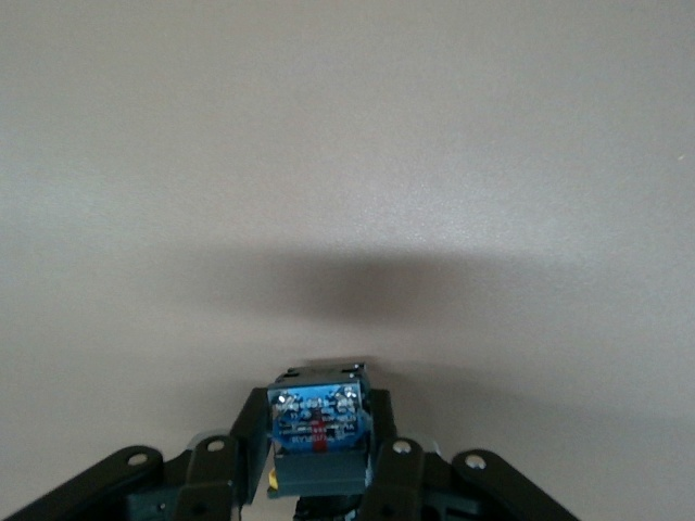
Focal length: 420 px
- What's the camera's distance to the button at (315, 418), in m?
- 0.141 m.
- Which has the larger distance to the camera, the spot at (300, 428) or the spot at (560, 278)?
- The spot at (560, 278).
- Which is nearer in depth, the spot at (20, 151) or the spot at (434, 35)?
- The spot at (434, 35).
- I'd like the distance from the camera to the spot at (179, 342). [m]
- 0.200 m.
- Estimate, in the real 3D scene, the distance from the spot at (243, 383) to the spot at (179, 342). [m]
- 0.037 m.
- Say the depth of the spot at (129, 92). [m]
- 0.201 m.
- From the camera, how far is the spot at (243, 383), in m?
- 0.196 m.
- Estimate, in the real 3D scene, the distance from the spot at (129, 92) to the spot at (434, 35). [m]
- 0.145 m.
